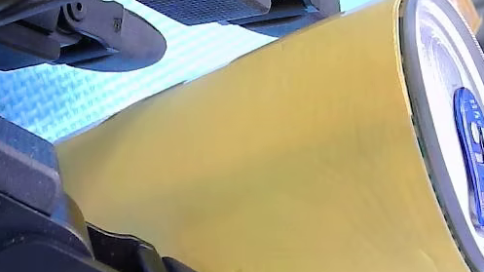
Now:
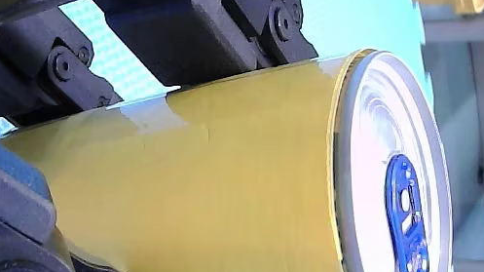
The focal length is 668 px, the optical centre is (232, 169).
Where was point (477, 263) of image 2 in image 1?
out of view
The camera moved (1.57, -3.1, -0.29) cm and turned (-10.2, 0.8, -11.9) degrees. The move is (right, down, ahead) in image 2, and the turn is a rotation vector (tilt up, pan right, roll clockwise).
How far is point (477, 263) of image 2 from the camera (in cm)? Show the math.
Same point in image 1: out of view, so can't triangulate
Estimated depth ~ 178.6 cm
